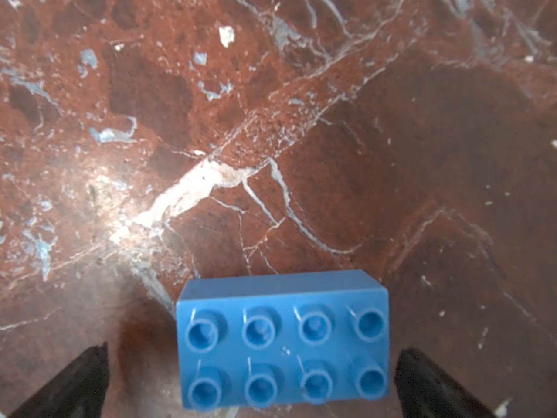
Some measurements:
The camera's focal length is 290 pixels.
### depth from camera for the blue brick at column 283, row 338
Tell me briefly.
Roughly 0.089 meters from the viewpoint.

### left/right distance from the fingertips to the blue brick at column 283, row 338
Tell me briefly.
Best guess: 0.010 meters to the right.

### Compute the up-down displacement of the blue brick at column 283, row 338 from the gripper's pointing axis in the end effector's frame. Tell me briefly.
The blue brick at column 283, row 338 is 0.011 meters up.

